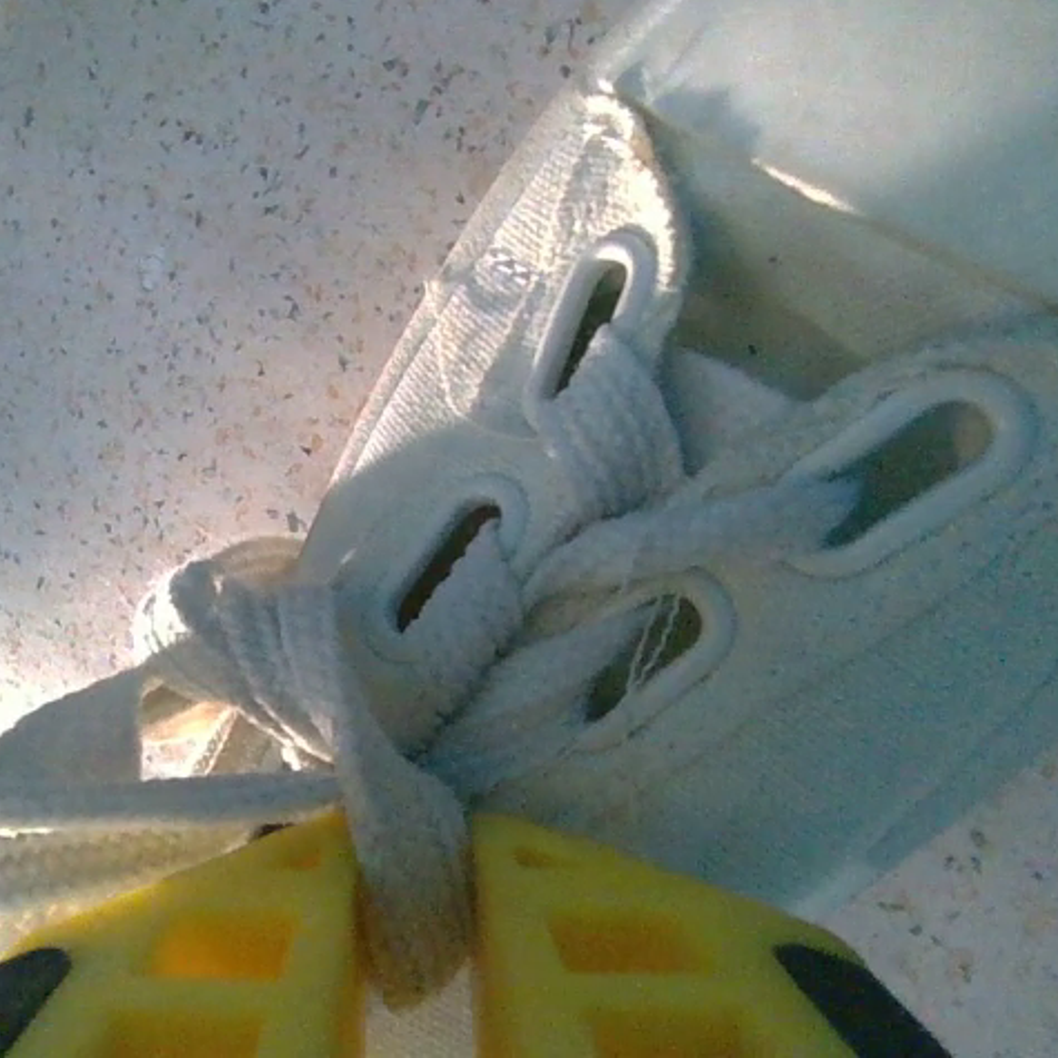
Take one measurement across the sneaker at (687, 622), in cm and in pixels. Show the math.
Real size ≈ 8.5 cm
Opposite edges: (396, 355), (923, 838)
Size in the image = √((923 - 396)² + (838 - 355)²) = 715 px
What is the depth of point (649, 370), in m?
0.09
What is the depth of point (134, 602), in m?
0.22
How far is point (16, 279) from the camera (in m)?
0.24
